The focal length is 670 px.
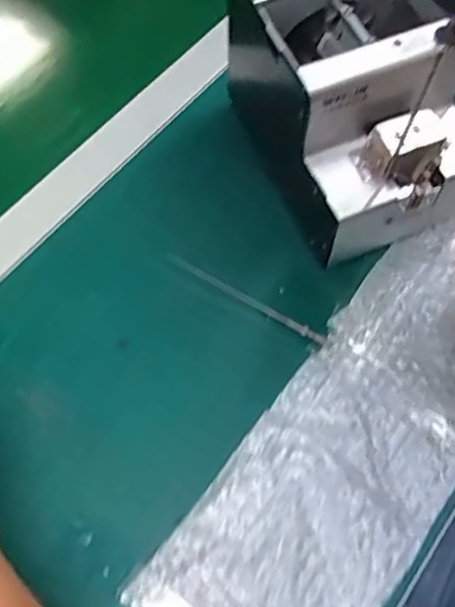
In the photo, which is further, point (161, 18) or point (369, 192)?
point (161, 18)

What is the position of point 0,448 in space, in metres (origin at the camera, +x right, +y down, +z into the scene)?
(-0.150, 0.095, 0.460)

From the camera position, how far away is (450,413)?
1.505 ft

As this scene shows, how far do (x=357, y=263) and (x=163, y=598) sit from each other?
0.257 meters

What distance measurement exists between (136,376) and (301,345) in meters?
0.118

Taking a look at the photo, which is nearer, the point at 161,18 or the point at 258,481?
the point at 258,481

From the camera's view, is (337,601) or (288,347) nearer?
(337,601)

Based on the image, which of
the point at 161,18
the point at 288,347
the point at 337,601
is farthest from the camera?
the point at 161,18

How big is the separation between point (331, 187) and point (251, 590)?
0.255 meters

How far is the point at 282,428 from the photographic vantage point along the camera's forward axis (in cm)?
44.9

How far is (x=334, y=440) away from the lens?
0.448m

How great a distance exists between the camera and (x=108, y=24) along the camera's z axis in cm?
161.3

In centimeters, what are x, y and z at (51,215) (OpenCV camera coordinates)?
(-13.7, -7.0, 52.0)

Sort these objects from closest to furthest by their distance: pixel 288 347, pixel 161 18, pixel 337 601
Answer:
pixel 337 601 → pixel 288 347 → pixel 161 18

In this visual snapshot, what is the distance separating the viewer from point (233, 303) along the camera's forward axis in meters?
0.494

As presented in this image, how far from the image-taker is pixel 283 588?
0.420 meters

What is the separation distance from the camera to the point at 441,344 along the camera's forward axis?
47.0 cm

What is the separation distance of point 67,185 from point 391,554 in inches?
13.95

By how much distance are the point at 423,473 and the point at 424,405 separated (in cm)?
4.5

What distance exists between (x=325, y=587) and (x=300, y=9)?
0.370 meters

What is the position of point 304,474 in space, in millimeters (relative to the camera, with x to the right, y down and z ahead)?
(50, 109, 442)

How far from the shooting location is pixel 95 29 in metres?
1.639

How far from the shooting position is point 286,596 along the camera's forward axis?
41.8cm
